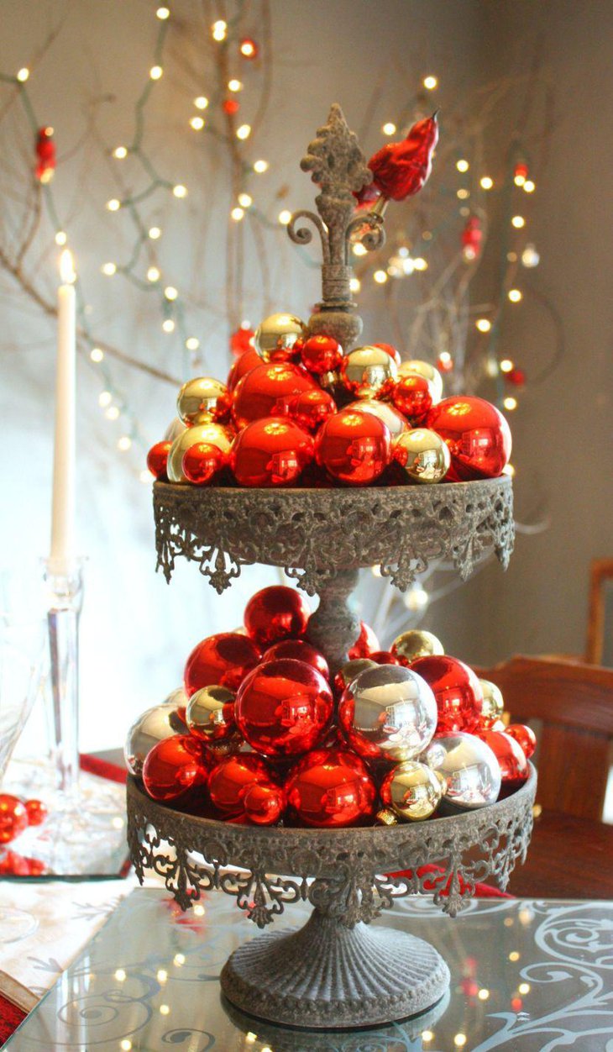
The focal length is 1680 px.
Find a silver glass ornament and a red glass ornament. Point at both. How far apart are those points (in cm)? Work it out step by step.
Silver glass ornament: at (465, 769), depth ≈ 121.6 cm
Red glass ornament: at (283, 707), depth ≈ 119.5 cm
Offset in the image plane ≈ 13.9 cm
Depth offset = 121.6 - 119.5 = 2.1 cm
Total distance = √(offset in the image plane² + depth offset²) = √(13.9² + 2.1²) = 14.1 cm
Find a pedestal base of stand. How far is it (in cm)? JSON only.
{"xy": [334, 975], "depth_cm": 126.2}
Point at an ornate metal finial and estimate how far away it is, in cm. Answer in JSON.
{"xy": [337, 223], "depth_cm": 128.0}
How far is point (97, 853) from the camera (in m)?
1.55
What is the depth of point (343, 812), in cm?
117.8
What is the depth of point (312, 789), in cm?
117.9
